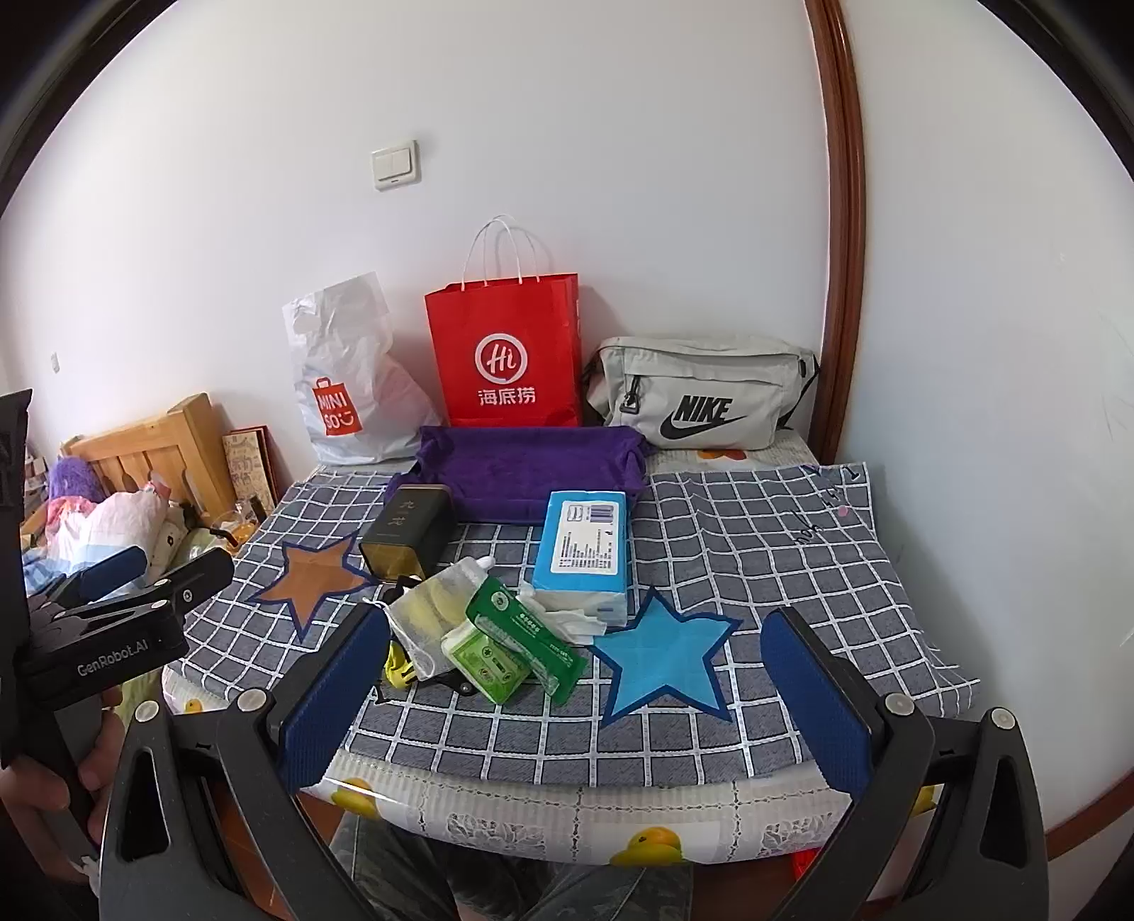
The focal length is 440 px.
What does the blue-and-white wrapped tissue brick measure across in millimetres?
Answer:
Just about 89mm.
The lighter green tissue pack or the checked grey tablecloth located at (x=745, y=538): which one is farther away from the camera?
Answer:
The checked grey tablecloth is the more distant one.
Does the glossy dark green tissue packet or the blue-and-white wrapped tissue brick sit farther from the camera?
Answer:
The blue-and-white wrapped tissue brick is deeper.
